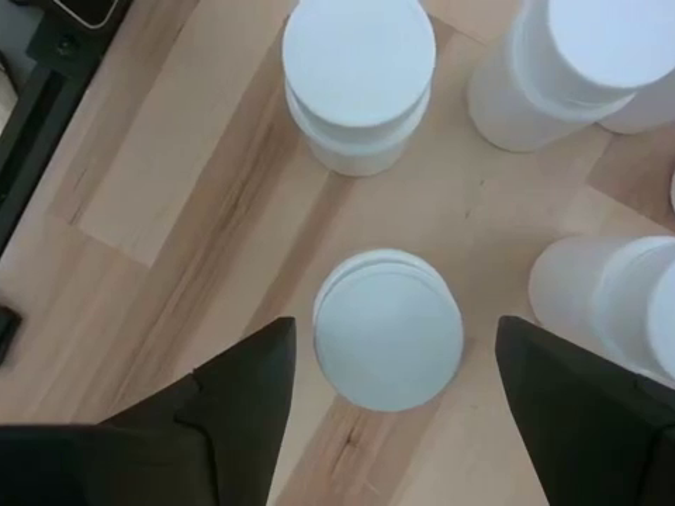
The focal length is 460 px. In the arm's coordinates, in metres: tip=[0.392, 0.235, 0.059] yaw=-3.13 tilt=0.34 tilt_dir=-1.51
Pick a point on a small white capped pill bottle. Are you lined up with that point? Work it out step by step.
Small white capped pill bottle: pixel (388, 331)
Going straight down, the gripper lands at: (399, 333)
Gap right in the image ≈ -0.003 m
Gap up in the image ≈ 0.001 m
Image right, in the arm's axes = (cos(yaw), sin(yaw)) = (cos(-3.13), sin(-3.13)) = (-1.000, -0.012)
Image up, in the arm's axes = (-sin(yaw), cos(yaw)) = (0.012, -1.000)
Move = gap right × image right + gap up × image up = -0.003 × (-1.000, -0.012) + 0.001 × (0.012, -1.000) = (0.003, -0.001) m
New position = tip + move = (0.392, 0.235) + (0.003, -0.001) = (0.395, 0.234) m
Length of the move = √(0.003² + (-0.001)²) = 0.003 m
Lined up (within 0.02 m)? 0.003 < 0.02, so yes
